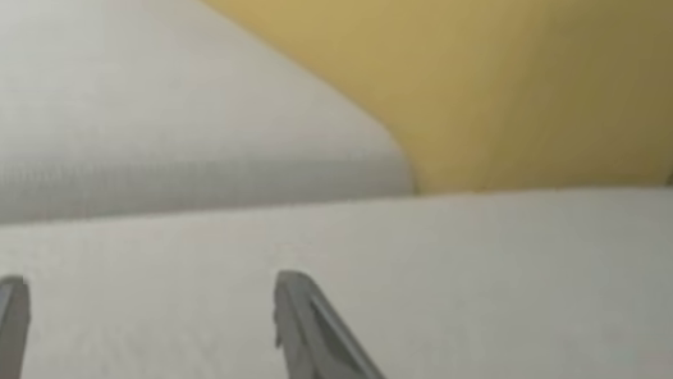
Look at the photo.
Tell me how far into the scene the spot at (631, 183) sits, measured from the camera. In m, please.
0.841 m
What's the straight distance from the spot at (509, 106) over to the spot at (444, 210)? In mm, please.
253 mm
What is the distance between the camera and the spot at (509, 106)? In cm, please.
72.3 cm
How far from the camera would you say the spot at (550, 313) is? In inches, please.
15.5 in
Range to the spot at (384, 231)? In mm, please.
455 mm
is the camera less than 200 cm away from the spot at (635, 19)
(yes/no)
yes
